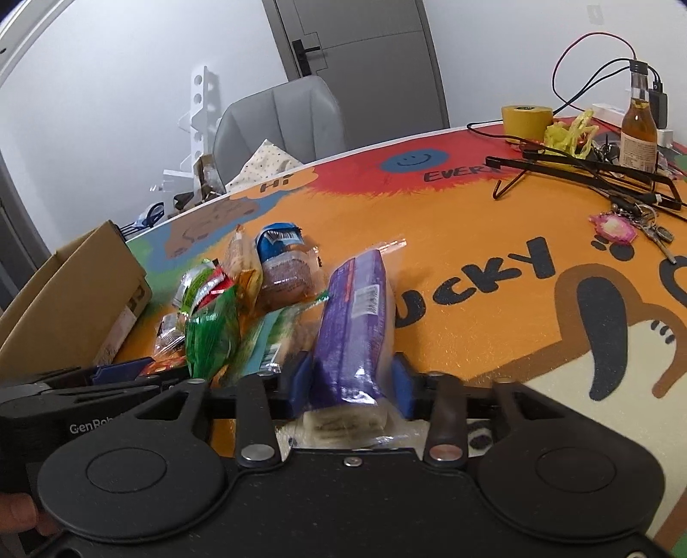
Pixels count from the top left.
- To look directly at the pink charm, should a person sharing the camera's viewpoint turn right or left?
= right
- Which way, right or left in the camera's view, would the pink charm move if kicked on the side turned toward the long purple packet at pixel (355, 318)?
= right
- If each object's y is its pixel distance from the top edge of the image, which is farther from zero, the pink charm or the long purple packet at pixel (355, 318)?
= the long purple packet
